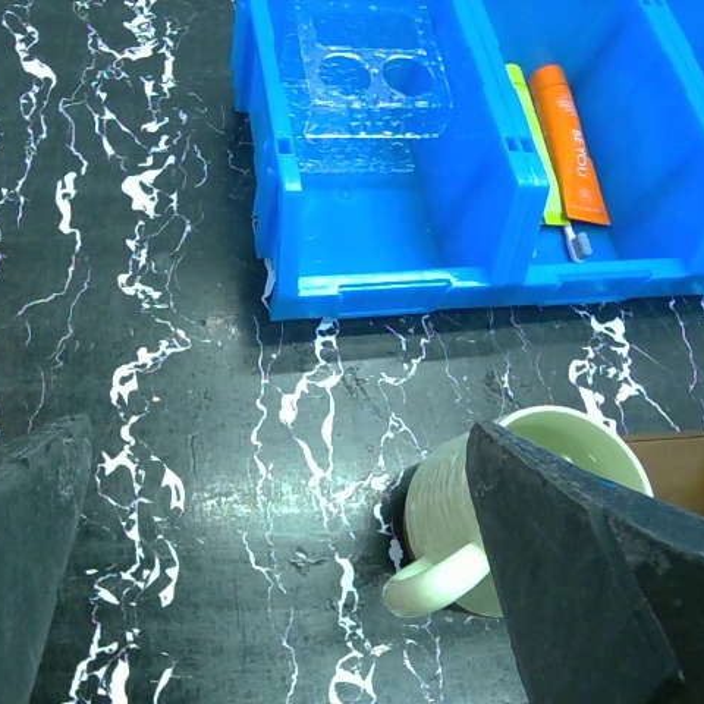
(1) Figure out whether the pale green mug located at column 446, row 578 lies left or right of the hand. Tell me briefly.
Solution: Should be right.
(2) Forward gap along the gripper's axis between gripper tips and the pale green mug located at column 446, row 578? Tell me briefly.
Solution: Approx. 2.3cm.
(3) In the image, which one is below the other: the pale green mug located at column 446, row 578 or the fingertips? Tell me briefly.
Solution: The pale green mug located at column 446, row 578 appears below the fingertips in the image.
